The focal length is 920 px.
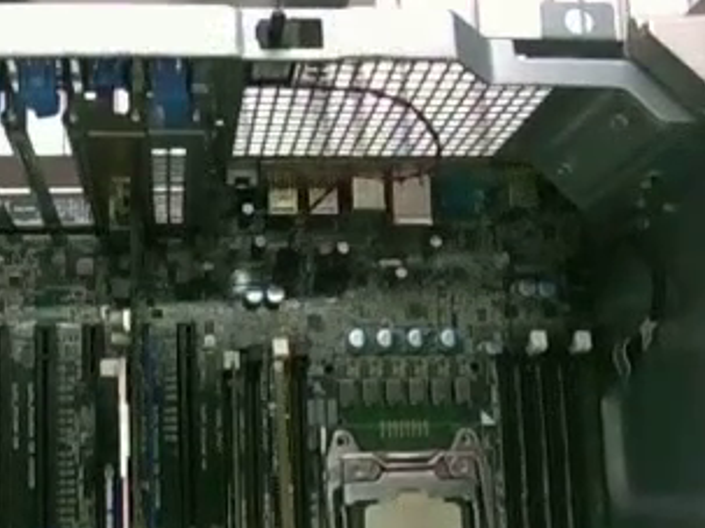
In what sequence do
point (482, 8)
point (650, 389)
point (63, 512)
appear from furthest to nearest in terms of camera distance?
point (482, 8) > point (650, 389) > point (63, 512)

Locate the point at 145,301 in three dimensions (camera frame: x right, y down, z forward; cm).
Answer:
(-9.2, 1.6, 40.4)

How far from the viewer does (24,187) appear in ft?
1.159

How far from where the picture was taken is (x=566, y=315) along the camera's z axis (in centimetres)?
43.9

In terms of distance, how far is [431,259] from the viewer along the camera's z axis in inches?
17.10

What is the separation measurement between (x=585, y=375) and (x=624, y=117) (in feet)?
0.456

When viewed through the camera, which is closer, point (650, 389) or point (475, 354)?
point (650, 389)

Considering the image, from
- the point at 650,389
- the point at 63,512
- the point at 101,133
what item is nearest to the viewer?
the point at 101,133

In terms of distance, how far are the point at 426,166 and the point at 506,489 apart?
146mm

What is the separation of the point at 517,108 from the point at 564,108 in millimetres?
18

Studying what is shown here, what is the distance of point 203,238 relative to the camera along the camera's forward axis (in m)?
0.418

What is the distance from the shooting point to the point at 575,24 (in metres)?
0.319

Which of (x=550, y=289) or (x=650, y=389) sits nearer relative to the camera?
(x=650, y=389)

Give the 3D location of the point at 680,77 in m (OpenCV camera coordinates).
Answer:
(0.102, -0.057, 0.312)

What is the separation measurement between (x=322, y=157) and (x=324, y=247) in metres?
0.041

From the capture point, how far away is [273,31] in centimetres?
28.1

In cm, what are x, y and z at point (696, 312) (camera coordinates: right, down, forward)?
(13.0, 2.0, 36.6)

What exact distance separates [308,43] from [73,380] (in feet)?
0.618

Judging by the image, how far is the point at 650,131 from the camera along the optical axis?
334 mm

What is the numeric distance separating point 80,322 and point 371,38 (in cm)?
19.0

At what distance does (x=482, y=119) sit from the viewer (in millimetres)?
375

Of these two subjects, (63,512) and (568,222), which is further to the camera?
(568,222)

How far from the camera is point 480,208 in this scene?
445 mm
